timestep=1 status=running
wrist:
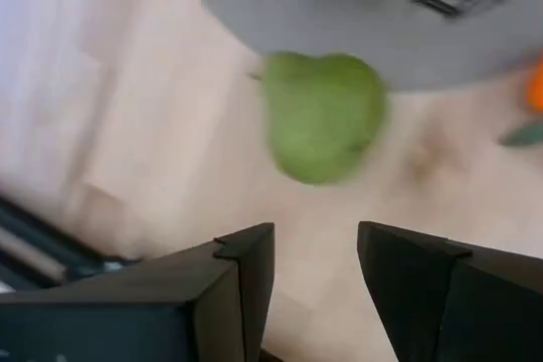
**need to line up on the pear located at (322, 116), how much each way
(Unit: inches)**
0.4 right; 1.1 up

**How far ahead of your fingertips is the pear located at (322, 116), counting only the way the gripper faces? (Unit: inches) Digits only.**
3.7

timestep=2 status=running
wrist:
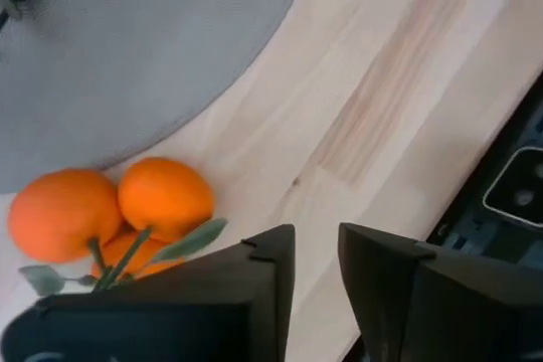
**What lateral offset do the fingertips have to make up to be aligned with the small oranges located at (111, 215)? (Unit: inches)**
3.5 left

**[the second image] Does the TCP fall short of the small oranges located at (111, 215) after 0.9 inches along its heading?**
yes

